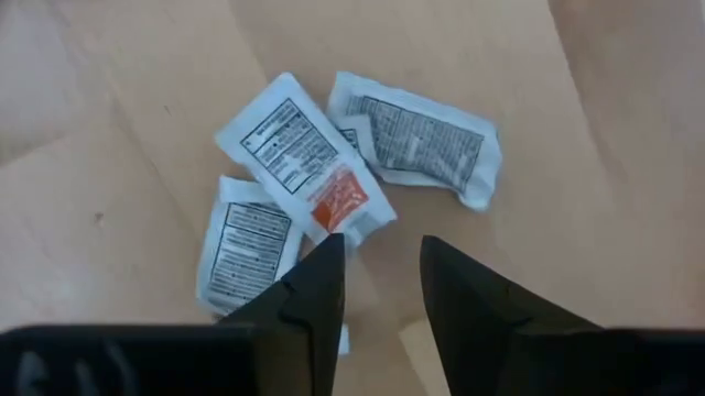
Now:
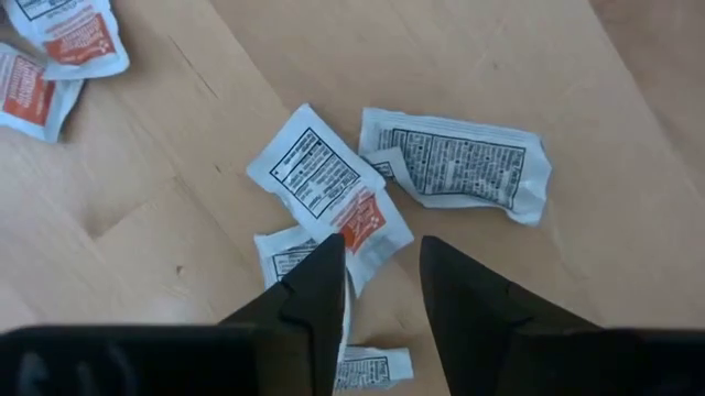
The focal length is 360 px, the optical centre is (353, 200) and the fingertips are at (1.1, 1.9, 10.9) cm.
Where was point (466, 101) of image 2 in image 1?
[433, 81]
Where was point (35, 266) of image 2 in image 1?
out of view
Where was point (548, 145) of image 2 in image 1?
[501, 136]
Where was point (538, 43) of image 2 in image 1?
[504, 40]
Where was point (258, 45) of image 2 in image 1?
out of view
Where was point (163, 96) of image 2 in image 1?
[113, 15]
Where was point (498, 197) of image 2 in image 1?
[453, 180]
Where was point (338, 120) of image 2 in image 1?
[308, 78]
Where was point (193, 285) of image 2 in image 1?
[114, 238]
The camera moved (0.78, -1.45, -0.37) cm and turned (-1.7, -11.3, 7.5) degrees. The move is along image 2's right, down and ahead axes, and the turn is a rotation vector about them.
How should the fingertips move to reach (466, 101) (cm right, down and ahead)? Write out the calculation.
Match in image 1: (433, 81)
Lens distortion: small
Corrected for the turn = (433, 81) rotated by (1.7, 11.3, -7.5) degrees = (494, 46)
Disparity in y = 46 - 101 = -55 px
Pixels from centre = 46 - 200 = -154 px
Depth = (focal length * move down - pixels from centre * move ahead) / disparity = (360 * (-1.45) - (-154) * (-0.37)) / (-55) = (-522 - 56.98) / (-55) = -578.98 / (-55) = 10.5 cm
Right of the camera = (x - centre x) * depth / focal length = (466 - 353) * 10.5 / 360 = 3.3 cm
Down from the camera = (y - centre y) * depth / focal length = (101 - 200) * 10.5 / 360 = -2.9 cm
From the fingertips = (right, down, depth) - fingertips = (3.3, -2.9, 10.5) - (1.1, 1.9, 10.9) = (2.2, -4.8, -0.4) cm
Is that point where the fingertips would close? no
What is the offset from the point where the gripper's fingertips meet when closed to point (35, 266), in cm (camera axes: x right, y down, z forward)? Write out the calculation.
Match in image 1: out of view, so can't triangulate
Depth: about 13.9 cm
Right of the camera = (x - centre x) * depth / focal length = (35 - 353) * 13.9 / 360 = -12.3 cm
Down from the camera = (y - centre y) * depth / focal length = (266 - 200) * 13.9 / 360 = 2.5 cm
From the fingertips = (right, down, depth) - fingertips = (-12.3, 2.5, 13.9) - (1.1, 1.9, 10.9) = (-13.4, 0.6, 3.0) cm
Is that point where the fingertips would close? no
